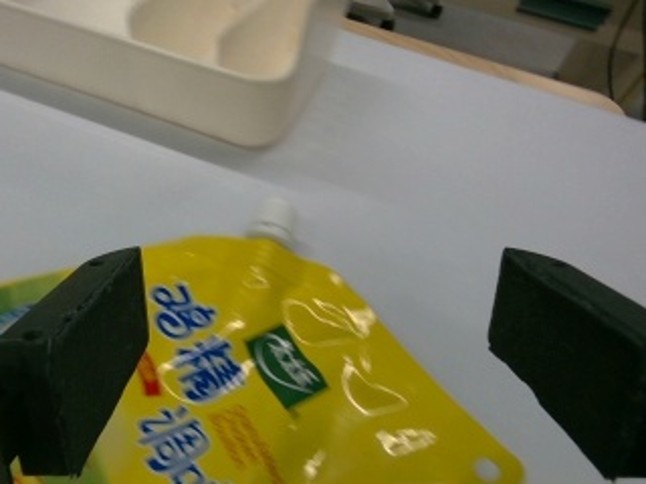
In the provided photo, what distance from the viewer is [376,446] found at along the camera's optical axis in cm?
14.7

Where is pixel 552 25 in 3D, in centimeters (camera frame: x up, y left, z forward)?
(57.3, -60.0, 121.2)

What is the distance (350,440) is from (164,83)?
186 millimetres

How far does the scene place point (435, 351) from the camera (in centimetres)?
18.9

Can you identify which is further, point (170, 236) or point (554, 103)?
point (554, 103)

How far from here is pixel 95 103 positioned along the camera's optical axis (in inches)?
9.74

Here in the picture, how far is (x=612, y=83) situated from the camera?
1.28m

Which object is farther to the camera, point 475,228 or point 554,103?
point 554,103

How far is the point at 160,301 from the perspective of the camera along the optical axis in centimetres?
16.2

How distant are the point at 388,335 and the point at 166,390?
0.09m

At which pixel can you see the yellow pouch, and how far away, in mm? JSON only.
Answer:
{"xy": [259, 372], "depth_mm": 157}

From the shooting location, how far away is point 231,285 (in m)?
0.17

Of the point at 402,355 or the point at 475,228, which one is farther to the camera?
the point at 475,228

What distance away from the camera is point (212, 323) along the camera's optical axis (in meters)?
0.16

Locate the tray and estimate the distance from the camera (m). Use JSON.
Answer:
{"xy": [158, 69], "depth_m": 0.209}

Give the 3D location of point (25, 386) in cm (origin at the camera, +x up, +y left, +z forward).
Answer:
(-2.1, 4.3, 5.8)

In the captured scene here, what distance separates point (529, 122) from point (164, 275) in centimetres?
27.9

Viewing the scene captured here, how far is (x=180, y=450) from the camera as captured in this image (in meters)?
0.13

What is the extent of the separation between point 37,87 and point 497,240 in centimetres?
27.9
